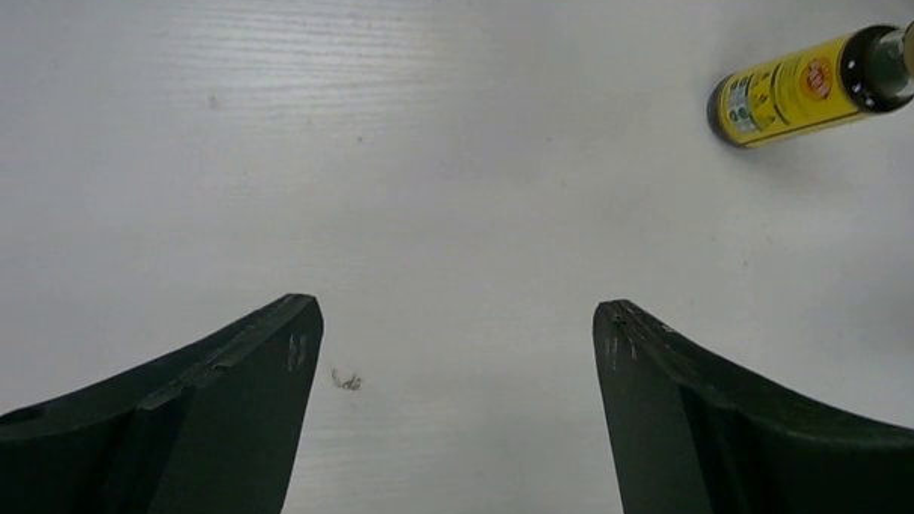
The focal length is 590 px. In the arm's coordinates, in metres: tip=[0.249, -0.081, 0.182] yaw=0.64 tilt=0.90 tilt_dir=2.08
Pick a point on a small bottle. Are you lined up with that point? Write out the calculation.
Small bottle: pixel (792, 97)
Going straight down, the gripper lands at: (416, 274)
Error right in the picture: about 0.166 m
Error up in the picture: about 0.085 m
Picture right, in the arm's axes = (cos(yaw), sin(yaw)) = (cos(0.64), sin(0.64)) = (0.802, 0.597)
Picture up, in the arm's axes = (-sin(yaw), cos(yaw)) = (-0.597, 0.802)
Move = error right * picture right + error up * picture up = 0.166 * (0.802, 0.597) + 0.085 * (-0.597, 0.802) = (0.082, 0.167) m
New position = tip + move = (0.249, -0.081) + (0.082, 0.167) = (0.331, 0.086) m
Length of the move = sqrt(0.082^2 + 0.167^2) = 0.186 m
Lined up (within 0.02 m)? 0.186 >= 0.02, so no
